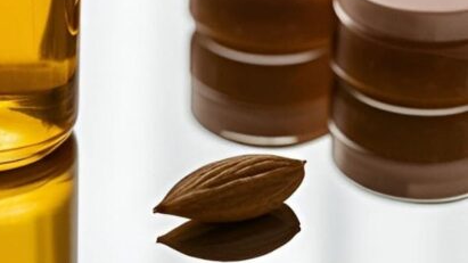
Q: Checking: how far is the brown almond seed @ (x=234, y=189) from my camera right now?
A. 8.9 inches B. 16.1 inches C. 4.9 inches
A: B. 16.1 inches
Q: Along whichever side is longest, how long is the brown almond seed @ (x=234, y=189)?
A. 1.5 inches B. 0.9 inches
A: B. 0.9 inches
